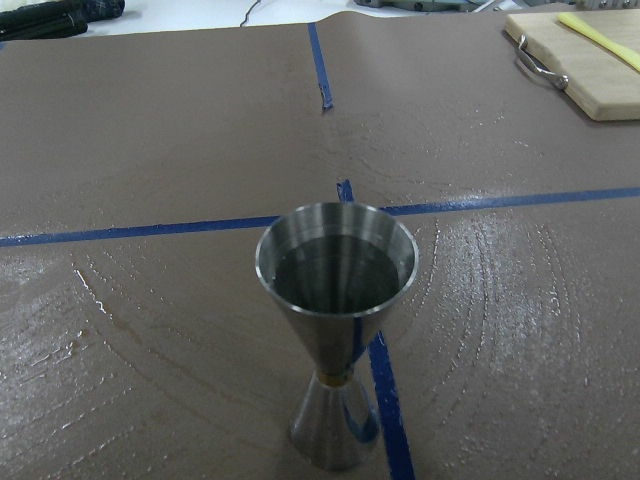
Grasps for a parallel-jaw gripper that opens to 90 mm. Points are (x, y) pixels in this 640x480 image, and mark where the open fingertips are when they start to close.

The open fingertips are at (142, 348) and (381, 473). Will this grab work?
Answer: No

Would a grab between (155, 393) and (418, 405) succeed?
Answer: No

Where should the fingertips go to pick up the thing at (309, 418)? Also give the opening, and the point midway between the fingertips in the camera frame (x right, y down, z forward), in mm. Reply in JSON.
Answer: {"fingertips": [[234, 313], [442, 312]], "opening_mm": 70, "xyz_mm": [6, 24, 157]}

